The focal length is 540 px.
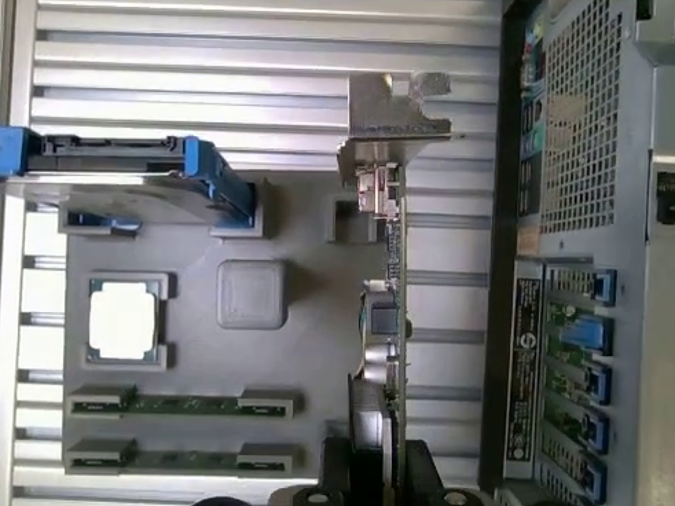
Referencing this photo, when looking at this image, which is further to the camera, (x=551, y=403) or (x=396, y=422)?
(x=551, y=403)

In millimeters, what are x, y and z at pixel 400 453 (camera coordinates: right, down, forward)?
(15, 47, 128)

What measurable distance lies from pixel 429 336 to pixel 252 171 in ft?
0.545

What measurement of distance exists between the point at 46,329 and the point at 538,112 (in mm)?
357

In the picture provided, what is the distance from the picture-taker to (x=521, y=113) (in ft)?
1.160

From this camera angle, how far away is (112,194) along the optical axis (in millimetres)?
251

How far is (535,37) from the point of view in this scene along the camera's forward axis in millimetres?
335

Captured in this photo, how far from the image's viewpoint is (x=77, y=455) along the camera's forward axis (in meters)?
0.341

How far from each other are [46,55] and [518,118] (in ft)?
1.084

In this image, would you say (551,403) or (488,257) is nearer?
(551,403)

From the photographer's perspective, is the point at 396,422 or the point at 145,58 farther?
the point at 145,58

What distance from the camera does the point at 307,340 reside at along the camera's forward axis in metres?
0.368

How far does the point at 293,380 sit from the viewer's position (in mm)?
367

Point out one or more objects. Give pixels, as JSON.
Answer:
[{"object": "narrow silver bracket", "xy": [399, 123]}]

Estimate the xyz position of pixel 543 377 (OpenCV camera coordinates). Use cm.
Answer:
(13.4, 8.1, 35.0)

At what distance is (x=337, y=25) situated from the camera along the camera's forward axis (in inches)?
14.88

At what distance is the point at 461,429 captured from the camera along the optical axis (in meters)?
0.370

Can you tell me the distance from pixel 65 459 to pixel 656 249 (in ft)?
1.152
